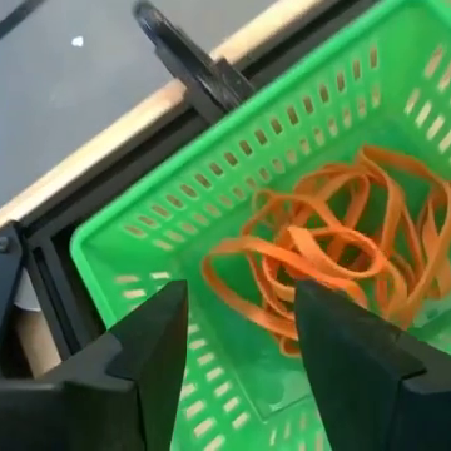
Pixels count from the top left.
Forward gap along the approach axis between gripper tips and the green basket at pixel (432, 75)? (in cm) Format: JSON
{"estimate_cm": 5.3}
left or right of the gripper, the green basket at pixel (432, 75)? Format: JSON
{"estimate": "right"}
